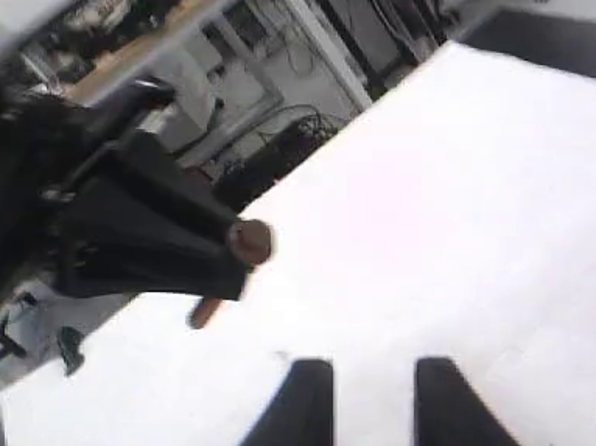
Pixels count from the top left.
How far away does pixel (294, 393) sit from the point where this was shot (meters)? 0.102 meters
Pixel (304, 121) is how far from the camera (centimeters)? 230.8 centimeters
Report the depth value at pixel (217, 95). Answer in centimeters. 335.2 centimeters
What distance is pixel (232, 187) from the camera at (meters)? 2.166 meters
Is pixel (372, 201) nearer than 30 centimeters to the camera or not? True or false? False
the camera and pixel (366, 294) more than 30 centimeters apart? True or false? True
